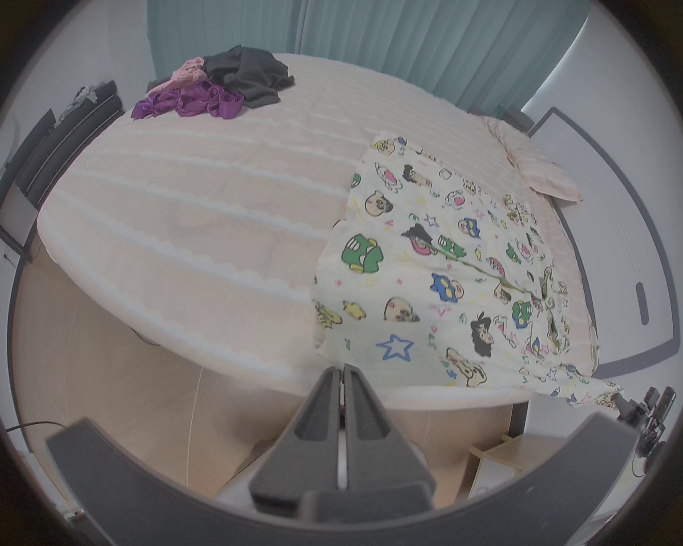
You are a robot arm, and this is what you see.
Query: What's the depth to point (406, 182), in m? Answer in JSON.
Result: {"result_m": 0.284}
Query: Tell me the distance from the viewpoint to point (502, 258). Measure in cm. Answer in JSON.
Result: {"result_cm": 26.4}
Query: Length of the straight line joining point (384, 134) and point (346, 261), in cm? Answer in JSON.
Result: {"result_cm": 31.5}
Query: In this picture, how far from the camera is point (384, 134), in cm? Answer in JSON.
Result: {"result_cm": 32.3}
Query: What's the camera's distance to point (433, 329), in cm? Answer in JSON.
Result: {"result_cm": 19.0}
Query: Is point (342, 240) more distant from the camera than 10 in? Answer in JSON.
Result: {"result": false}
